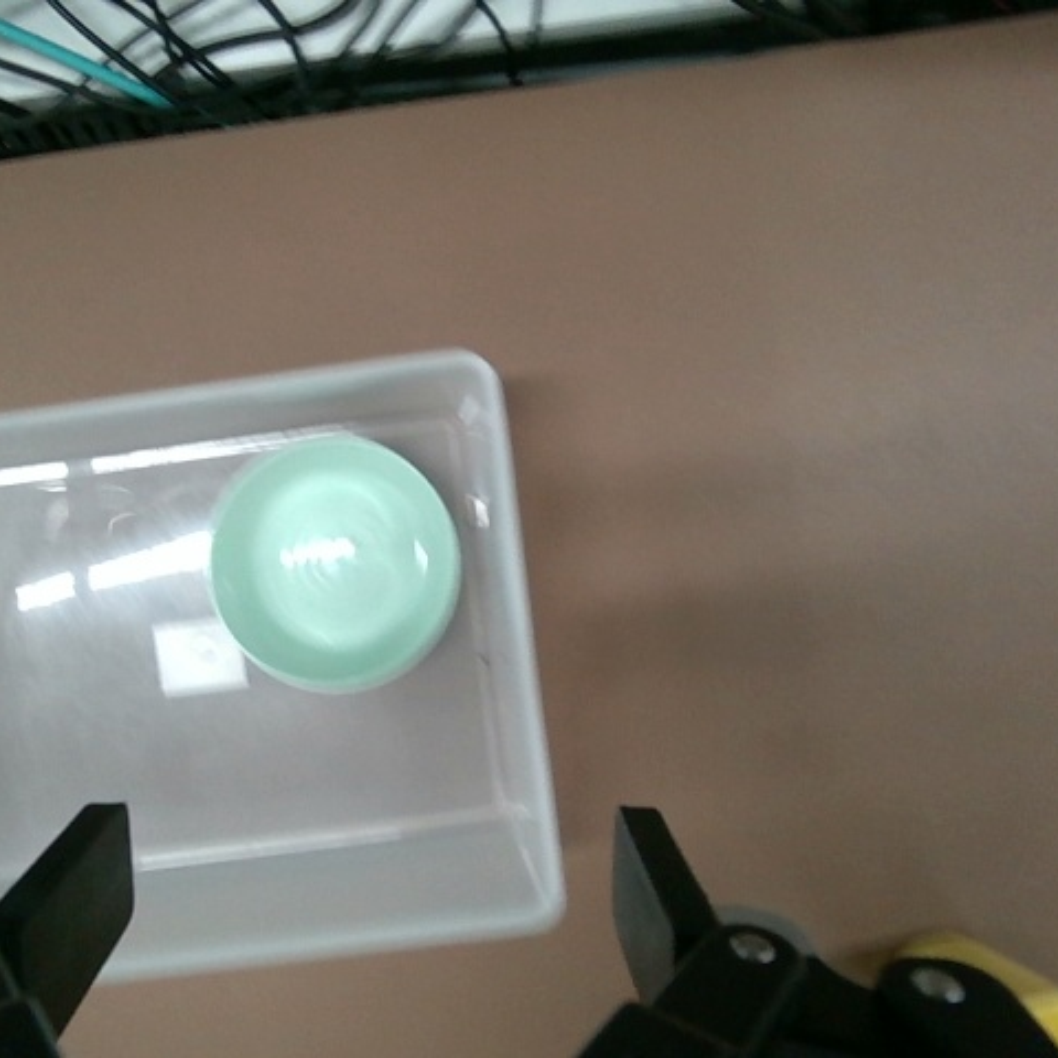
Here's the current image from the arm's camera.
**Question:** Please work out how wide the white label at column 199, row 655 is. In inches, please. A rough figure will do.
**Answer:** 2

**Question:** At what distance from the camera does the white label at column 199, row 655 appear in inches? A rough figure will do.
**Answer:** 17

